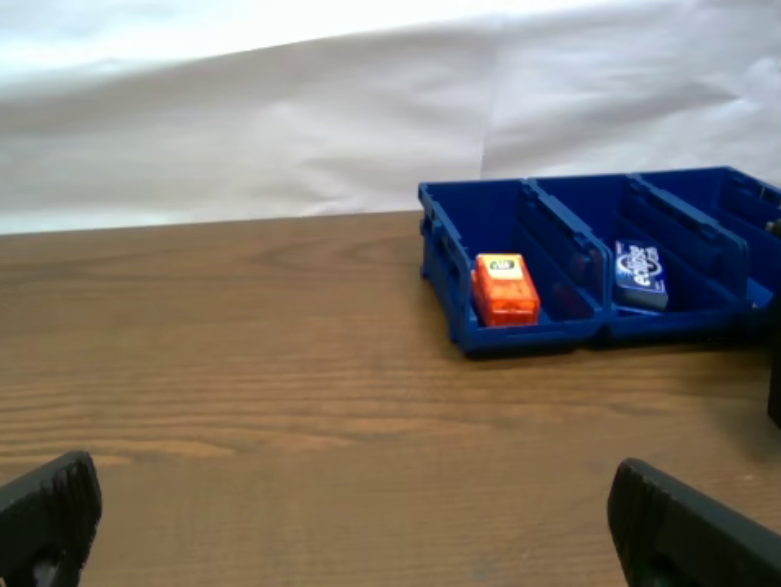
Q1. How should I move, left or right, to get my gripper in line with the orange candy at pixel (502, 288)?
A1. That's right.

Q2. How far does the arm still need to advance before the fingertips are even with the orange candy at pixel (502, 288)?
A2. 11.1 in from the fingertips.

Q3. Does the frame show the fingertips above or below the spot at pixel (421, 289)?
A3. In the frame, the fingertips are below the spot at pixel (421, 289).

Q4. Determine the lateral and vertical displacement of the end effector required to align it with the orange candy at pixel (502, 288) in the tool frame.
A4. Shift 3.8 in right and 3.7 in down.

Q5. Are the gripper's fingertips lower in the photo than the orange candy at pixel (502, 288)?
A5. Yes.

